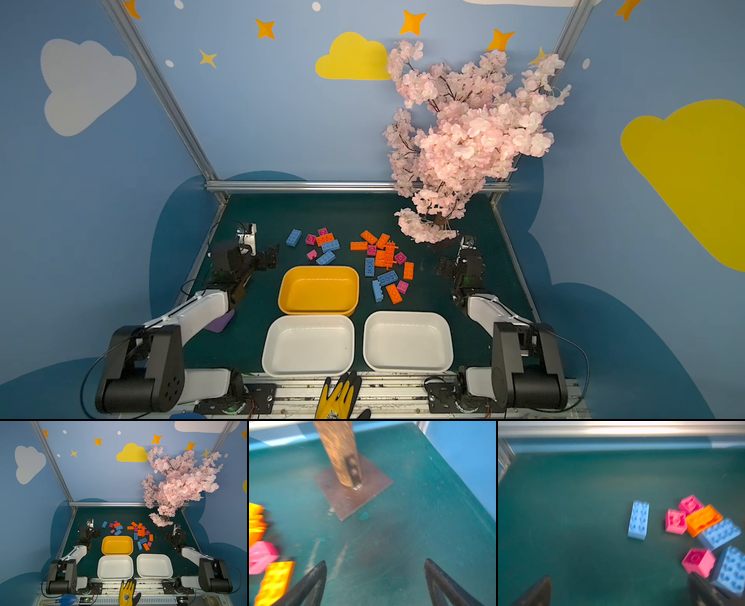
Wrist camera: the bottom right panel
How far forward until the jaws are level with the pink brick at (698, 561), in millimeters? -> Estimated 81 millimeters.
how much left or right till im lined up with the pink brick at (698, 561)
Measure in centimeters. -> That's 12.1 centimeters right.
